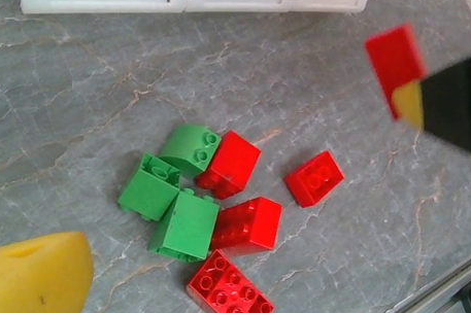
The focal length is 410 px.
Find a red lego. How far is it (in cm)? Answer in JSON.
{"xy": [219, 287], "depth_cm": 28.2}
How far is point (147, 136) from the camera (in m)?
0.315
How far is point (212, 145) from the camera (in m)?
0.310
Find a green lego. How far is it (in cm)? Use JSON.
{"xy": [181, 234], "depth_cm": 26.9}
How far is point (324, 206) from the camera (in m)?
0.385
